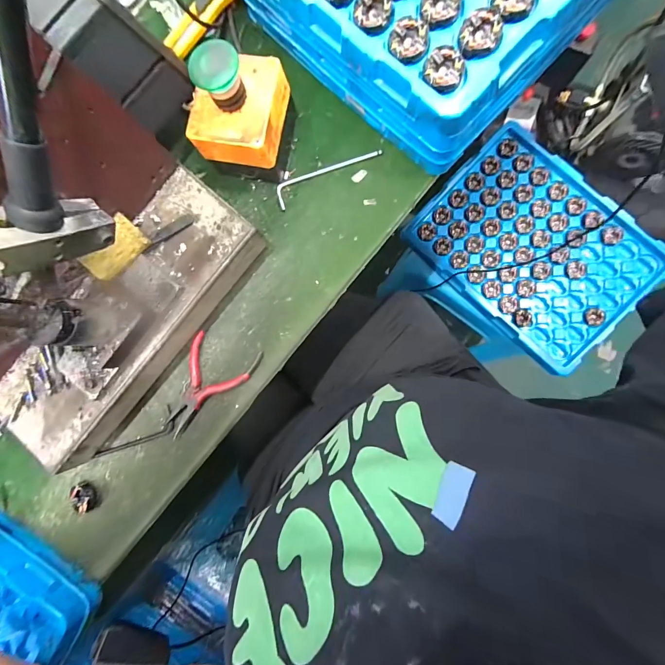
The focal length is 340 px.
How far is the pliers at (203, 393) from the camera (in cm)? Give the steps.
Edges: (205, 332), (167, 432)
Actual size parallel to the image plane ≈ 10.9 cm
Apparent size = sqrt((205 - 167)^2 + (432 - 332)^2) = 107 px
Distance = focal length * actual size / apparent size = 340 * 10.9 / 107 = 34.6 cm
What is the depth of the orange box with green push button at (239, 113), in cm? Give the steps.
Edges: (227, 41), (227, 164)
Actual size parallel to the image plane ≈ 11.0 cm
Apparent size = 164 - 41 = 123 px
Distance = focal length * actual size / apparent size = 340 * 11.0 / 123 = 30.4 cm
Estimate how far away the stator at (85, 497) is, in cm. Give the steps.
Edges: (83, 481), (83, 514)
Actual size parallel to the image plane ≈ 3.6 cm
Apparent size = 514 - 481 = 33 px
Distance = focal length * actual size / apparent size = 340 * 3.6 / 33 = 37.1 cm
